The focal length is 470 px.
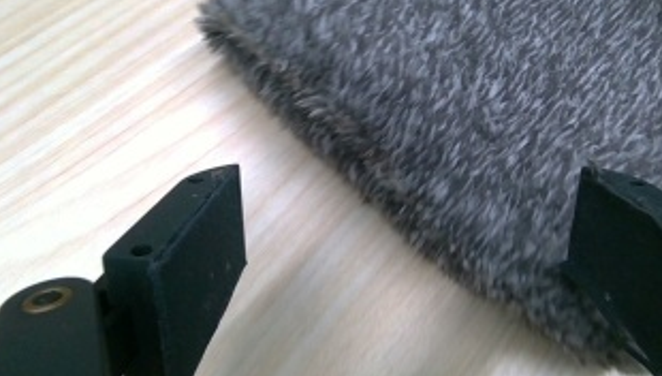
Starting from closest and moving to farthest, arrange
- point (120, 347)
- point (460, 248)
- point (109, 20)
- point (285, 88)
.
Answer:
point (120, 347) < point (460, 248) < point (285, 88) < point (109, 20)

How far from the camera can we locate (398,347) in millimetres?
116

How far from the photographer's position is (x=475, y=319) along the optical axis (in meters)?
0.119

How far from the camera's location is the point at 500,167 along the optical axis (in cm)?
11.5

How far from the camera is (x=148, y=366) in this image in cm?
7.1

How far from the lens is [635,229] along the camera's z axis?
0.073 metres

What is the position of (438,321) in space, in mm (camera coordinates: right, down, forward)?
(28, 34, 119)

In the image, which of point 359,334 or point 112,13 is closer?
point 359,334

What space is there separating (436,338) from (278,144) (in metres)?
0.070

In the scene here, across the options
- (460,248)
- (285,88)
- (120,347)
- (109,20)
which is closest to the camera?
(120,347)

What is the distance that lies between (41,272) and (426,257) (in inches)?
3.86

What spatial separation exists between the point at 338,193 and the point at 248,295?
0.037 meters

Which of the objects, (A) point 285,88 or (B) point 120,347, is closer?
(B) point 120,347

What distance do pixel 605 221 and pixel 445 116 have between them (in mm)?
49

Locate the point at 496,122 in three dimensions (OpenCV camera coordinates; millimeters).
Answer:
(44, -17, 120)

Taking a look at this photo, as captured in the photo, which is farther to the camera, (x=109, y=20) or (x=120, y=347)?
(x=109, y=20)

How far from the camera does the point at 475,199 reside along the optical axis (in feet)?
0.369

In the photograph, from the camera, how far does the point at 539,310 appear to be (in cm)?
9.8

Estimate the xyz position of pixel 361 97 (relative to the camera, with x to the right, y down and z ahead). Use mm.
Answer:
(8, -24, 120)

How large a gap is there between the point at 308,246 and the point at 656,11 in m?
0.138

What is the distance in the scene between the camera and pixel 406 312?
12.0cm

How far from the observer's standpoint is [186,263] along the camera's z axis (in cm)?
7.5

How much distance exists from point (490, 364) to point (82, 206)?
0.114 meters
